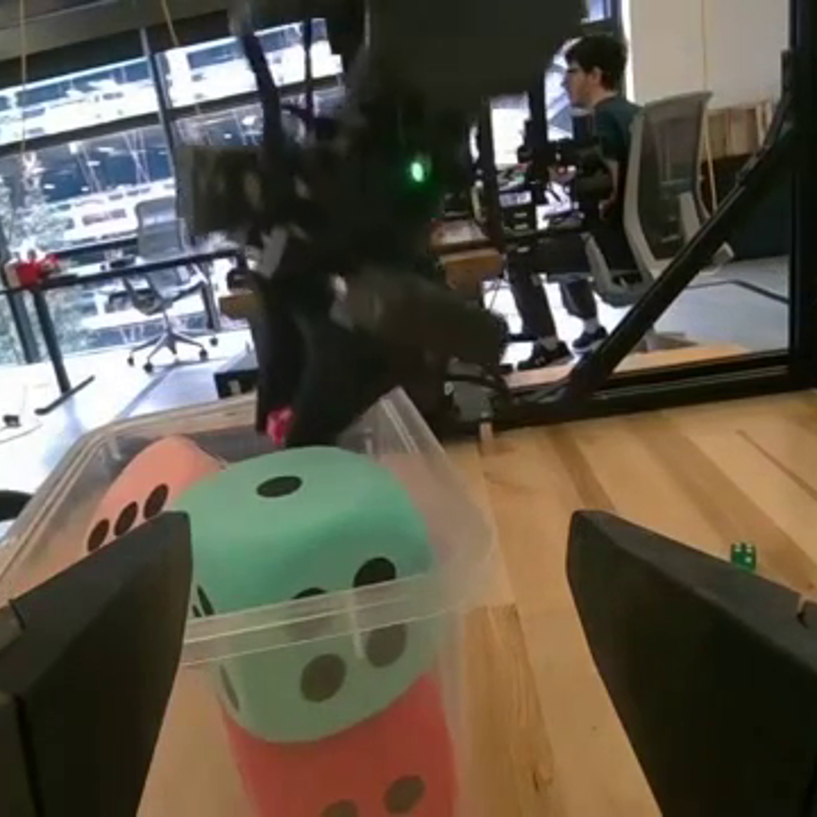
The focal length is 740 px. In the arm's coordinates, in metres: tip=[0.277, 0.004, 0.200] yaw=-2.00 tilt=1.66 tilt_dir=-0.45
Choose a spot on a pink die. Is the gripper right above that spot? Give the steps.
Pink die: pixel (173, 464)
Going straight down, the gripper lands: below the picture
Offset right in the picture ≈ -0.086 m
Offset up in the picture ≈ 0.211 m
Picture right, in the arm's axes = (cos(yaw), sin(yaw)) = (cos(-2.00), sin(-2.00)) = (-0.416, -0.909)
Picture up, in the arm's axes = (-sin(yaw), cos(yaw)) = (0.909, -0.416)
Move = offset right × picture right + offset up × picture up = -0.086 × (-0.416, -0.909) + 0.211 × (0.909, -0.416) = (0.228, -0.010) m
New position = tip + move = (0.277, 0.004) + (0.228, -0.010) = (0.505, -0.006) m
Length of the move = √(0.228² + (-0.010)²) = 0.228 m
Lined up (within 0.02 m)? 0.228 ≥ 0.02, so no
